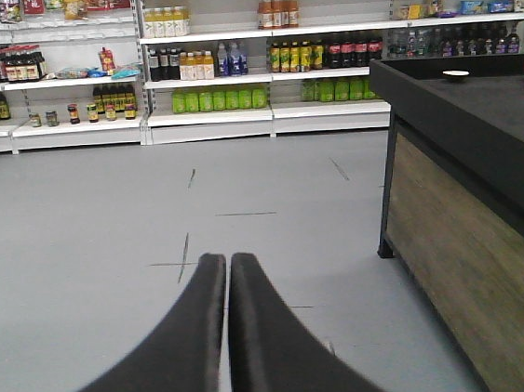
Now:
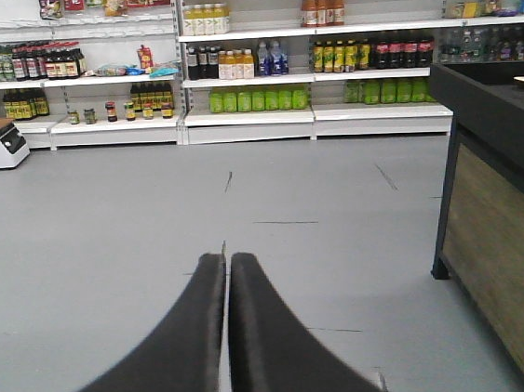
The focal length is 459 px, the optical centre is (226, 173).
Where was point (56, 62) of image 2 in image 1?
[16, 66]
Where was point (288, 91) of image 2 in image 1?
[248, 91]
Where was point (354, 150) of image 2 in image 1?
[311, 145]
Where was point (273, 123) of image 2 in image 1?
[234, 121]
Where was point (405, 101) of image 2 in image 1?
[357, 99]
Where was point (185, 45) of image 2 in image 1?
[146, 47]
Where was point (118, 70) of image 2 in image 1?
[80, 72]
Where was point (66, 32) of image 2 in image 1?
[26, 35]
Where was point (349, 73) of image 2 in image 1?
[304, 73]
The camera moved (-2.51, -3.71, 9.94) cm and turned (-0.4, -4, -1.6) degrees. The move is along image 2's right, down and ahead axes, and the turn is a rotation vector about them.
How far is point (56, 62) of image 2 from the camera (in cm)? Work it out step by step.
Match in image 1: (16, 66)
Lens distortion: small
Without the rotation = (16, 66) rotated by (0.4, 4, 1.6) degrees = (56, 60)
Disparity in y = 60 − 62 = -2 px, too small to triangulate
Depth by eye ≈ 314.2 cm
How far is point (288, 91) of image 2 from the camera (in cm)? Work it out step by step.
Match in image 1: (248, 91)
Lens distortion: small
Without the rotation = (248, 91) rotated by (0.4, 4, 1.6) degrees = (283, 88)
Disparity in x = 283 − 288 = -5 px, too small to triangulate
Depth by eye ≈ 323.5 cm
